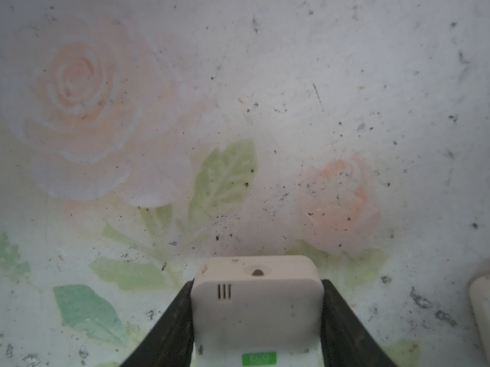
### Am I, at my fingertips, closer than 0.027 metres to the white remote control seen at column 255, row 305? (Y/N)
Y

